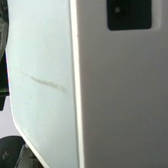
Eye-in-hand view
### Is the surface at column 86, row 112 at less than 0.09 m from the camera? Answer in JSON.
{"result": true}

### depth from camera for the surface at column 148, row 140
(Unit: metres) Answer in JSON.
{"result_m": 0.063}

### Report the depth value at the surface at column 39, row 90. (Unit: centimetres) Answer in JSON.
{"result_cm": 9.1}

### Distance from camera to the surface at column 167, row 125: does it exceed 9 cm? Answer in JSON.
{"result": false}

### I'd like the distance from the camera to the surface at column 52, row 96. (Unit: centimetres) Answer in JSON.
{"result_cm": 7.7}

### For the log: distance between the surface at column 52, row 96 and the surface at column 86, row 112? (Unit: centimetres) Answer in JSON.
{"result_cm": 1.9}

